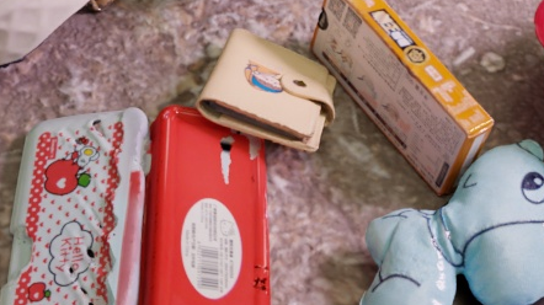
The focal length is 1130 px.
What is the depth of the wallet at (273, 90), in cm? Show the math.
Endpoints: (213, 68), (332, 121)
Real span ≈ 8.7 cm
Span in the image = √((332 − 213)² + (121 − 68)²) = 130 px
Depth = focal length × real span / span in the image = 1130 × 8.7 / 130 = 75.6 cm
